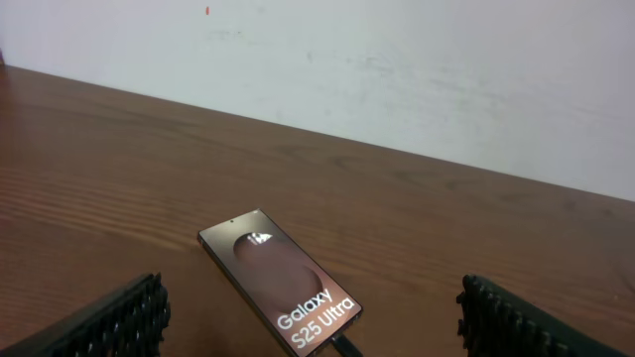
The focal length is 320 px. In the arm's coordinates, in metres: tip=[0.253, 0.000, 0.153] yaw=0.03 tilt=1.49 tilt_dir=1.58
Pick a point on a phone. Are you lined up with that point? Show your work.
Phone: pixel (305, 307)
Going straight down, the gripper lands: below the picture
Offset right in the picture ≈ 0.023 m
Offset up in the picture ≈ 0.115 m
Picture right, in the arm's axes = (cos(yaw), sin(yaw)) = (cos(0.03), sin(0.03)) = (1.000, 0.030)
Picture up, in the arm's axes = (-sin(yaw), cos(yaw)) = (-0.030, 1.000)
Move = offset right × picture right + offset up × picture up = 0.023 × (1.000, 0.030) + 0.115 × (-0.030, 1.000) = (0.020, 0.116) m
New position = tip + move = (0.253, 0.000) + (0.020, 0.116) = (0.273, 0.116) m
Length of the move = √(0.020² + 0.116²) = 0.118 m
Lined up (within 0.02 m)? 0.118 ≥ 0.02, so no
